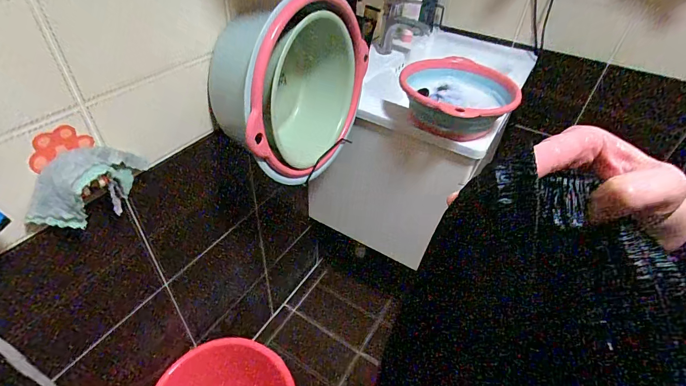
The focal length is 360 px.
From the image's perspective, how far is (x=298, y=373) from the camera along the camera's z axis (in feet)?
4.353

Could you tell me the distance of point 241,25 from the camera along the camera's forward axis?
2.309 ft

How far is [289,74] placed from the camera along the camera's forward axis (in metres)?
0.938

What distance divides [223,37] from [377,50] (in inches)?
22.35

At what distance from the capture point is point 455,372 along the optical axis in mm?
1158

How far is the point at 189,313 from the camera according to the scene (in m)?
1.097

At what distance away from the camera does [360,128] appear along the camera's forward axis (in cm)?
99.1

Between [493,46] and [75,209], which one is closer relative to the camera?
[75,209]

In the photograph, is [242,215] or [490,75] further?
[242,215]

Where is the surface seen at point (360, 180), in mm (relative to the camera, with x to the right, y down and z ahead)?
(55, -38, 1126)

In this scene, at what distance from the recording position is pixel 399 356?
4.409ft

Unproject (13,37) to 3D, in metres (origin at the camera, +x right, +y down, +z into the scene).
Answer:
(-0.407, -0.192, 0.447)

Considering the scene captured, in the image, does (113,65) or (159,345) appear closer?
(113,65)

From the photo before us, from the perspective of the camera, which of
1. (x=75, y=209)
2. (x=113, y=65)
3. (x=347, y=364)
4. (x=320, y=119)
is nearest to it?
(x=75, y=209)

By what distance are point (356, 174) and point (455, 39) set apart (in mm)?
668

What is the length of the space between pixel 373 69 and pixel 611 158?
96.1 cm

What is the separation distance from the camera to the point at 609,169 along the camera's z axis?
224 millimetres

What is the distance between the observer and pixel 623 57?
1074 millimetres

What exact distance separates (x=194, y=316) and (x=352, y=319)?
580 mm

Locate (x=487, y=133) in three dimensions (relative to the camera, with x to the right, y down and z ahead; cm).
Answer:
(32.3, -13.2, 81.0)

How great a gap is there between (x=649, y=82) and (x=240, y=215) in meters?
1.275

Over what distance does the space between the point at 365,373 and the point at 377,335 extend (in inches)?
5.52

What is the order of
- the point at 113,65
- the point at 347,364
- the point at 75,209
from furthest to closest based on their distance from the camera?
the point at 347,364, the point at 113,65, the point at 75,209
